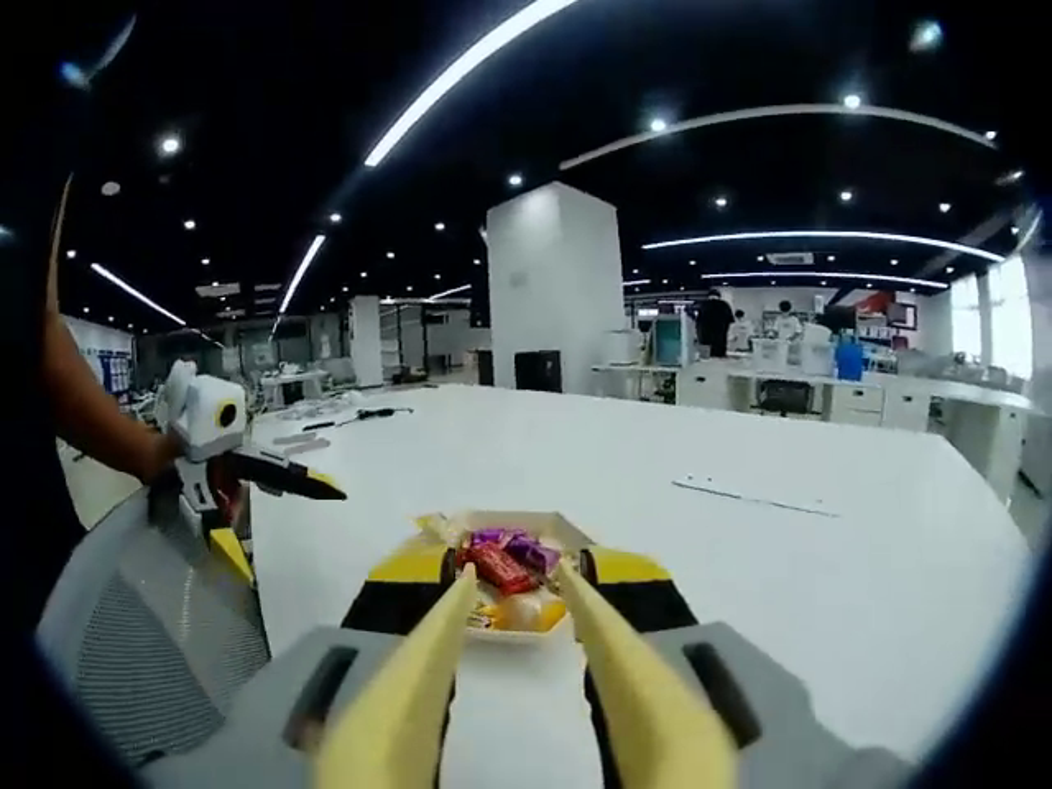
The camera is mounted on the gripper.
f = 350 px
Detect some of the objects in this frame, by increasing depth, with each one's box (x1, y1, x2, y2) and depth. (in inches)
red candy packet: [467, 542, 539, 595]; 11.6 in
purple candy packet: [505, 534, 561, 575]; 12.9 in
purple candy packet: [470, 528, 528, 549]; 14.5 in
white drawer cabinet: [677, 370, 731, 409]; 87.9 in

